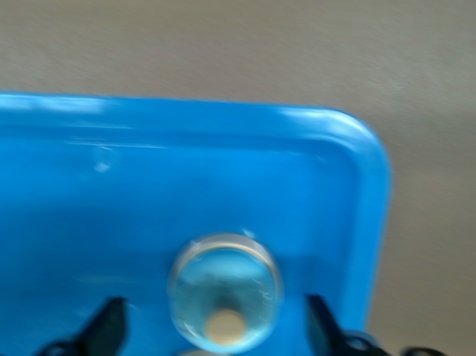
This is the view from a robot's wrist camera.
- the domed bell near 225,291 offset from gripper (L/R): right 5 mm
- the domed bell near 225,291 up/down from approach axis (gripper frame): up 11 mm
